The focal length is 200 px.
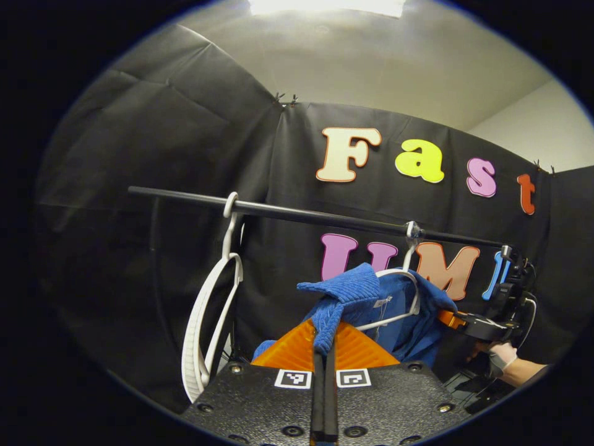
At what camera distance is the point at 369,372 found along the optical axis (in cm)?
5.8

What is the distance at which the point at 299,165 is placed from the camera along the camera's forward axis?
81.6 centimetres

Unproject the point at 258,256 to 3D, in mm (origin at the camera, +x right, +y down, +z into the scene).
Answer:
(-162, 156, 810)

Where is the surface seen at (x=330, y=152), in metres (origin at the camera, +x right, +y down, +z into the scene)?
(0.133, -0.342, 0.782)

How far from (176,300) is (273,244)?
0.457 meters

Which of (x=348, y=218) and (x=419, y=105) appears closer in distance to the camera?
(x=348, y=218)

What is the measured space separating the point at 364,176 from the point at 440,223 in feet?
1.229

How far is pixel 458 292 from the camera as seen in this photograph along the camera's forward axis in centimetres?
56.8

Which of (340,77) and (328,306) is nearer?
(328,306)

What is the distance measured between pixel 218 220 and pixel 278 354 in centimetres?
63.0

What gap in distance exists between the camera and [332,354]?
0.085 m

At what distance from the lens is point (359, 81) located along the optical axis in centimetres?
143.9

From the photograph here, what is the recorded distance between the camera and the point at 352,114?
784 millimetres

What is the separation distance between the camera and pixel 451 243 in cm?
58.3

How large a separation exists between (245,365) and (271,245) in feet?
2.427

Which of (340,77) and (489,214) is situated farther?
(340,77)

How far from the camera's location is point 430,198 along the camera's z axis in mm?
642

